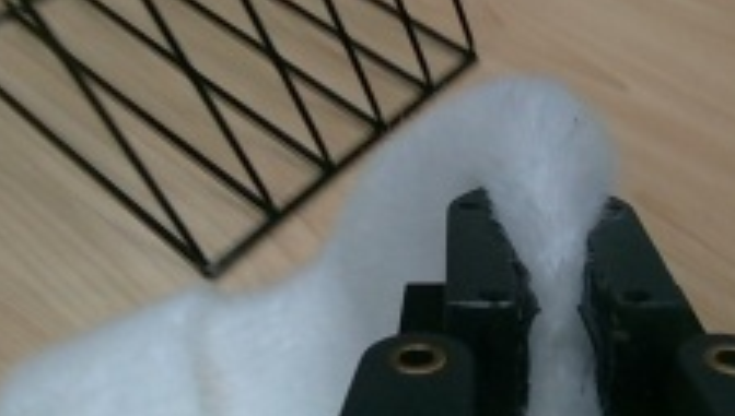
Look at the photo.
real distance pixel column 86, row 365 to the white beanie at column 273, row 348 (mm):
61
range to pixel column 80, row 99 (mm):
334
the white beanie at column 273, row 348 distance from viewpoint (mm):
254
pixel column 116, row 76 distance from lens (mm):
340
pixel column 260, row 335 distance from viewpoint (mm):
258
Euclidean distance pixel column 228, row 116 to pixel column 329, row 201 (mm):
66
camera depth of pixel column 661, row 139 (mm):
300
